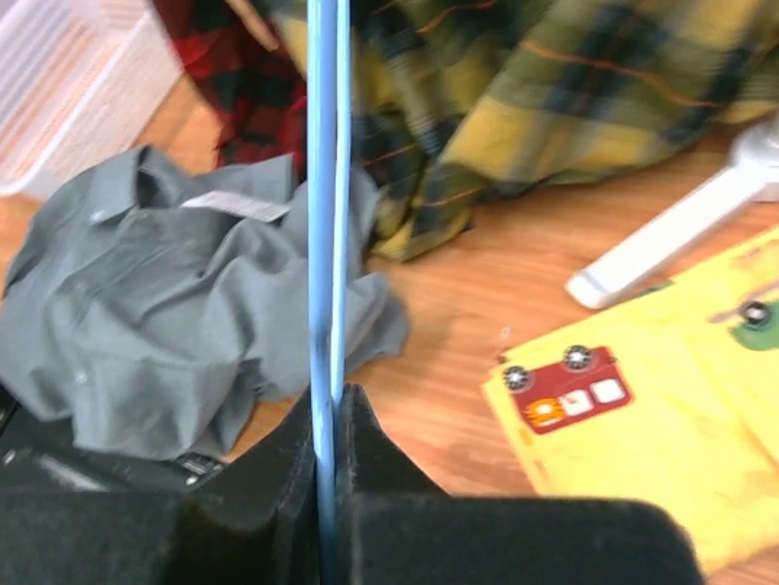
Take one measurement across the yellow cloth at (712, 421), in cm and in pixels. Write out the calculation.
Real span ≈ 18.3 cm
Edges: (652, 292), (769, 544)
Span in the image = √((769 − 652)² + (544 − 292)²) = 278 px
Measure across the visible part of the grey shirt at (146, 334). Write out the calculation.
Real span ≈ 29.6 cm
Edges: (146, 147), (146, 457)
Span in the image = 457 − 147 = 310 px
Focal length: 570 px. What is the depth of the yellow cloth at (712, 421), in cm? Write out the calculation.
Distance = focal length × real span / span in the image = 570 × 18.3 / 278 = 37.5 cm
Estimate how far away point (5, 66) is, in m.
0.756
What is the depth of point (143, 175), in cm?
52.3
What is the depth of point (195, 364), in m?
0.405
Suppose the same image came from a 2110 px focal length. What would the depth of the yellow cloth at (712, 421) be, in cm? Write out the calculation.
Distance = focal length × real span / span in the image = 2110 × 18.3 / 278 = 138.9 cm
